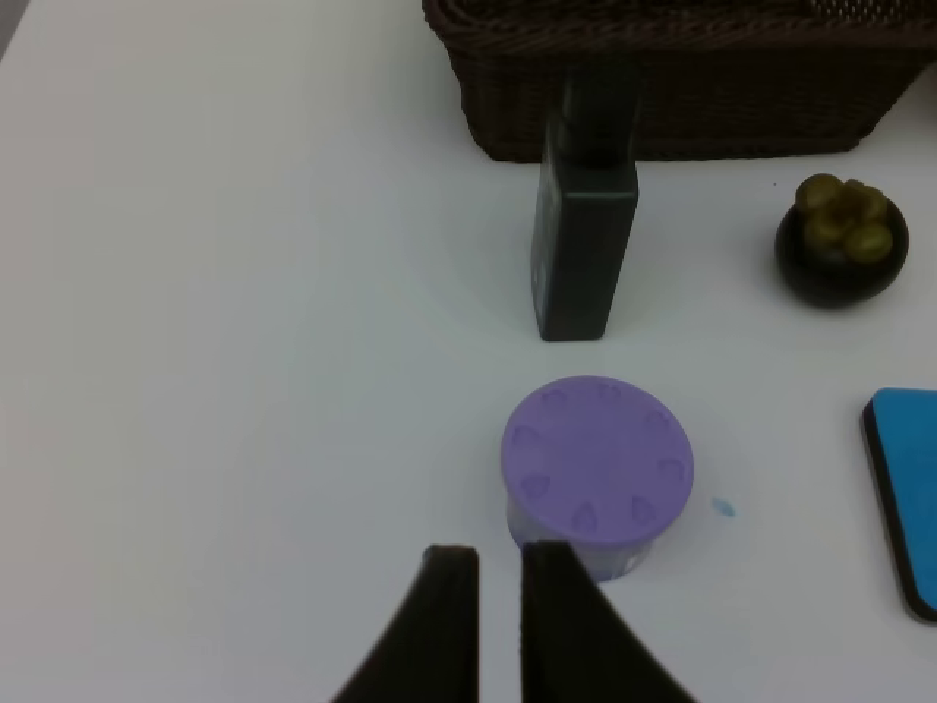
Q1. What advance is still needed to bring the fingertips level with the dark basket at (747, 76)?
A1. 0.380m

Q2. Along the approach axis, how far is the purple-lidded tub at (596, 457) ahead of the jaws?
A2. 0.205m

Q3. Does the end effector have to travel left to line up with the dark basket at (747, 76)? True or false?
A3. False

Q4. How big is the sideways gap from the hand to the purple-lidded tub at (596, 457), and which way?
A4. Right: 0.045m

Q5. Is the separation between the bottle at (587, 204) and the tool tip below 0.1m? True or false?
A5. False

